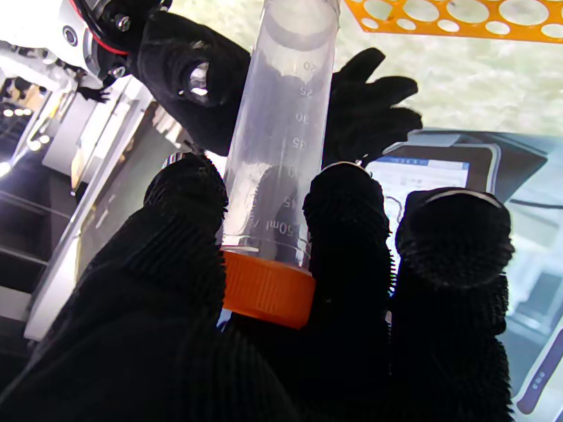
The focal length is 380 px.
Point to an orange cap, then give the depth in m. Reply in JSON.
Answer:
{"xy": [264, 291], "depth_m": 0.104}

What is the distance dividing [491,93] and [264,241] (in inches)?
18.65

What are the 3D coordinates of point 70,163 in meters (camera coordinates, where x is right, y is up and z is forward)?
(-2.623, 0.593, 4.455)

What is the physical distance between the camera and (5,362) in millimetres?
2930

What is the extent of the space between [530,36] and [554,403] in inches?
18.37

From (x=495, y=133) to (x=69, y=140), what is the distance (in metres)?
4.817

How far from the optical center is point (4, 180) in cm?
425.4

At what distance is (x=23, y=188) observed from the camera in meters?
4.344

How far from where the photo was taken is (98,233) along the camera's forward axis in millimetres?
2081

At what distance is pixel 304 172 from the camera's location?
0.119 m

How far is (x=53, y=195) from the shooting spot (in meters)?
4.502

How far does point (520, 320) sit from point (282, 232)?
596 mm

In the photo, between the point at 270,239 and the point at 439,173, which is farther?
the point at 439,173

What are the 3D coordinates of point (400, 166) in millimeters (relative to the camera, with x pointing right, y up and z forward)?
(261, 98, 858)

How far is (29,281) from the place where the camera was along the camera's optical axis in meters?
3.777

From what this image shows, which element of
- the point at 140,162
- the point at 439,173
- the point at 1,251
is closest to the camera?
the point at 439,173

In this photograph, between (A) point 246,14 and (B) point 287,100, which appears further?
(A) point 246,14

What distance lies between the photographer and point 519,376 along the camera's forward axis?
546 millimetres
